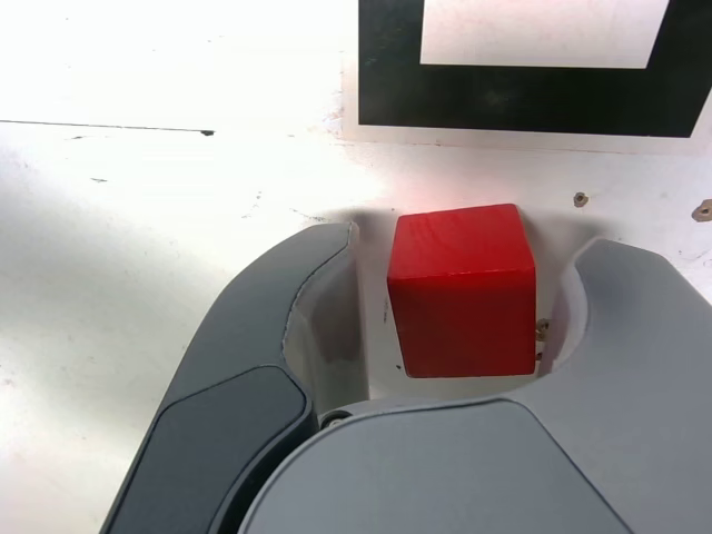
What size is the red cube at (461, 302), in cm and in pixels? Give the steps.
Real size ≈ 5.4 cm
Edges: (458, 209), (465, 377)
Size in the image = √((465 − 458)² + (377 − 209)²) = 168 px
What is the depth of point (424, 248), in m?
0.127
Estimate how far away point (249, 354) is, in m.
0.078
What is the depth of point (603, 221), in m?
0.142
